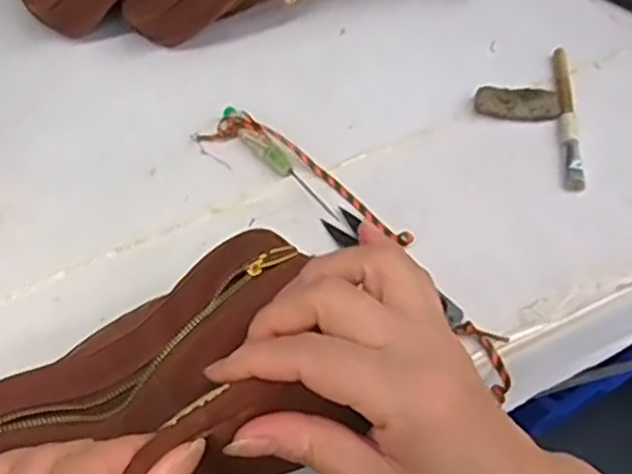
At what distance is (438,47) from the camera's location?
0.57 meters

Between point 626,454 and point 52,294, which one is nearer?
point 52,294

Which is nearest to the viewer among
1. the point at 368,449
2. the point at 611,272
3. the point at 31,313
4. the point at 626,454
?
the point at 368,449

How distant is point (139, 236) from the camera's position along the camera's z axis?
43.4 cm

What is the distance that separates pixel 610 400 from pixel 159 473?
1123mm

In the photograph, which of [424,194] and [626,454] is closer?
[424,194]

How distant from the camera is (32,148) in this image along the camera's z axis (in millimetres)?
464

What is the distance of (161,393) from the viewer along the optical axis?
0.30m

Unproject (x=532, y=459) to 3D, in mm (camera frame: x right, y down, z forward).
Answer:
(78, 82, 271)

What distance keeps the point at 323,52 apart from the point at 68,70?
0.597ft

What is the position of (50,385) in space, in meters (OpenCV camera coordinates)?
(-0.117, 0.065, 0.305)

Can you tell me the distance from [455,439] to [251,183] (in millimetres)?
252

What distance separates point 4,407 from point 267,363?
0.389 feet

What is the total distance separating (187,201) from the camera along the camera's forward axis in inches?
17.83

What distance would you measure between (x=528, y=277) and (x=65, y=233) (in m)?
0.27

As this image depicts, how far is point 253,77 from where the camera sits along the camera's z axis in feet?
1.74

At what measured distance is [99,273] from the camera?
0.41 m

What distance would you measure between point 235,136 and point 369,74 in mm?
115

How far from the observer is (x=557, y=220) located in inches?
18.36

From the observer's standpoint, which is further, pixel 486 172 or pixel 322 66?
pixel 322 66

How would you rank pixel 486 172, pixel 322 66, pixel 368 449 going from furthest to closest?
pixel 322 66, pixel 486 172, pixel 368 449

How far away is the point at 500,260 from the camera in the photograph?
434 mm

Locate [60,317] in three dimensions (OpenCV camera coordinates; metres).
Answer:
(-0.140, 0.044, 0.384)
